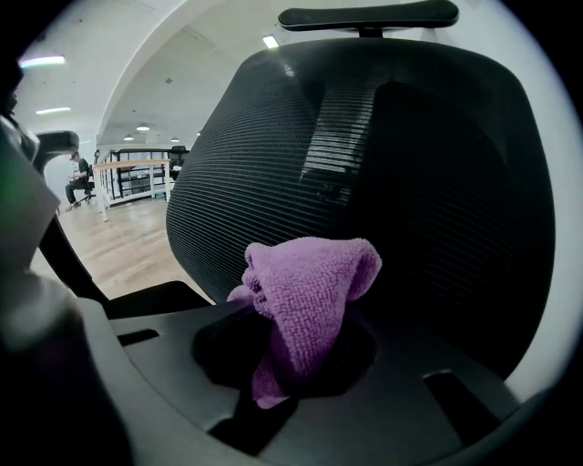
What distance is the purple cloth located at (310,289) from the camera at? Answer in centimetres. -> 6.6 cm
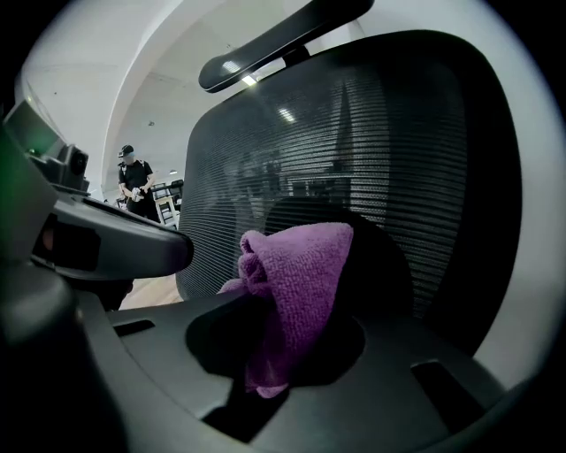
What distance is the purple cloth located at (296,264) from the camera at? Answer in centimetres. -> 6.5 cm
